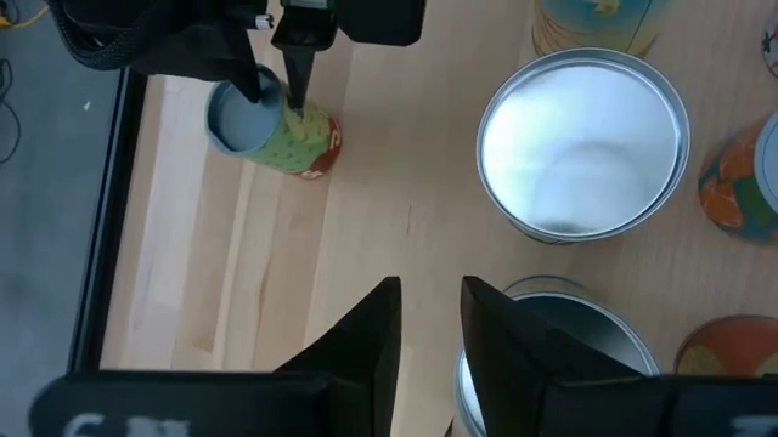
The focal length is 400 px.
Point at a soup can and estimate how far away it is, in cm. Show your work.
Position in the image: (581, 153)
Edges: (564, 51), (602, 236)
Span in pixels = √((602 − 564)² + (236 − 51)²) = 189 px
Actual span ≈ 6.8 cm
Depth = focal length × actual span / span in pixels = 400 × 6.8 / 189 = 14.4 cm
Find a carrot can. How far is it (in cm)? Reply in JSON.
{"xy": [738, 175], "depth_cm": 16.7}
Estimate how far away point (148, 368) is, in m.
0.39
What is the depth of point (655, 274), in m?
0.21
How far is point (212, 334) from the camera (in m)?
0.36
